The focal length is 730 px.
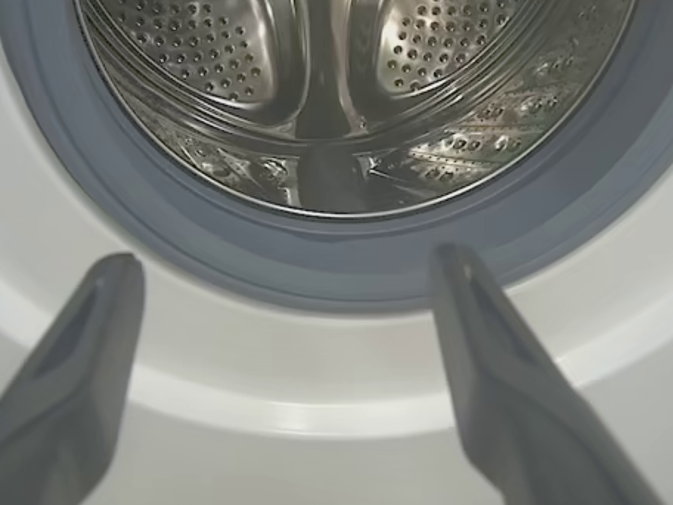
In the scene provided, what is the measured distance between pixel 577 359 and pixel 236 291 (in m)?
0.194

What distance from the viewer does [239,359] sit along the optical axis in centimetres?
40.5

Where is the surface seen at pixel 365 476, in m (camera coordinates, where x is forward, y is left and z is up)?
(0.457, -0.016, -0.130)

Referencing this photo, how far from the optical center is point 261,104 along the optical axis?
638mm

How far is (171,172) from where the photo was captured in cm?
35.4

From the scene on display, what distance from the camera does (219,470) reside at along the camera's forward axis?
1.436ft

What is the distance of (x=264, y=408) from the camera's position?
0.424m

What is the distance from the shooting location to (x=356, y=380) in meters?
0.429

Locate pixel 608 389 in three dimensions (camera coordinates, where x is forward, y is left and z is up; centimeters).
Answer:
(42.7, -15.1, -7.4)

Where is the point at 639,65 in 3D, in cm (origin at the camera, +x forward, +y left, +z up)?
(33.8, -14.3, 8.7)

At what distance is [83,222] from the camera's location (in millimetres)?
331

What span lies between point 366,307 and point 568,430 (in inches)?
12.51

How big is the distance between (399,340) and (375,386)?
35 millimetres

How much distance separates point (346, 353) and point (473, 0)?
320mm

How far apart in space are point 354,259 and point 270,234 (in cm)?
4.6

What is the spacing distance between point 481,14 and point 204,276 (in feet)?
1.149

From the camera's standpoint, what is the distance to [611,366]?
0.418 metres

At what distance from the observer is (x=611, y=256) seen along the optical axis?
391 millimetres
